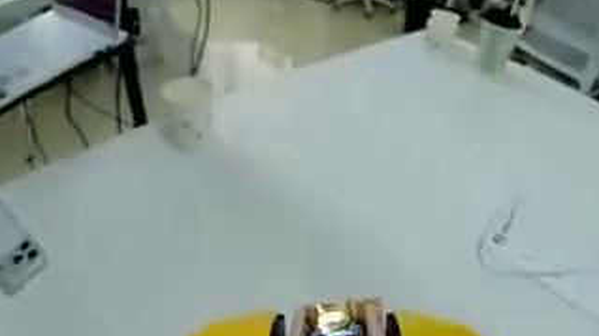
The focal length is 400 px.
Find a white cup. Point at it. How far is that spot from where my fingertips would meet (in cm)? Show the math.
Where the fingertips would meet: at (369, 290), depth ≈ 12.8 cm
White cup: at (185, 121), depth ≈ 51.8 cm
Ahead = object depth − fingertip depth = 51.8 − 12.8 = 39.0 cm
Right of the fingertips ≈ -21.7 cm
Down from the fingertips ≈ -6.3 cm
Distance = √(ahead² + right² + down²) = √(39.0² + (-21.7)² + (-6.3)²) = 45.1 cm
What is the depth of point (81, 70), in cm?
54.4
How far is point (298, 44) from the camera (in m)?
2.935
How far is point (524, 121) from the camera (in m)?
0.692
